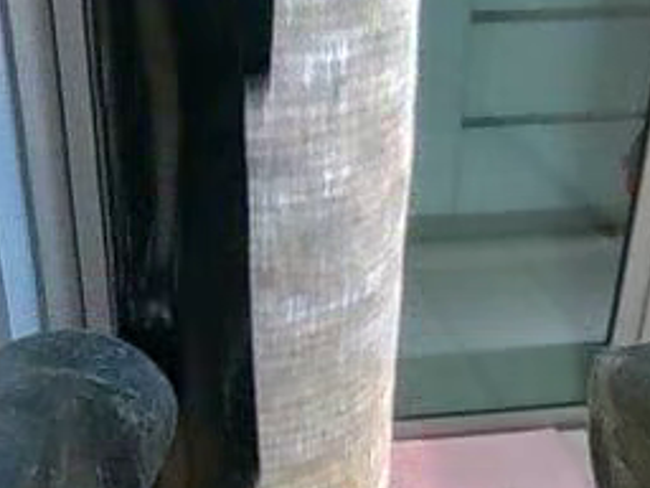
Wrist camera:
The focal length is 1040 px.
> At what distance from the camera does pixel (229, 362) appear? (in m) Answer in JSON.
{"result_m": 0.100}
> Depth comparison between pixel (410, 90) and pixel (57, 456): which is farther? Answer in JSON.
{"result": "pixel (410, 90)"}
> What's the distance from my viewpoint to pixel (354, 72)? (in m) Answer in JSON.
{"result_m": 0.094}
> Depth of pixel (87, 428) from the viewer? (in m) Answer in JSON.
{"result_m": 0.087}
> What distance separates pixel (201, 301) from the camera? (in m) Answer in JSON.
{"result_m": 0.096}
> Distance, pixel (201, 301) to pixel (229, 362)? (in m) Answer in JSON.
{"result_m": 0.007}
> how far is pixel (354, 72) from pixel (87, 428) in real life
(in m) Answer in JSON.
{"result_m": 0.039}
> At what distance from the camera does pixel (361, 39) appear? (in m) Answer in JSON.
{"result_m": 0.094}
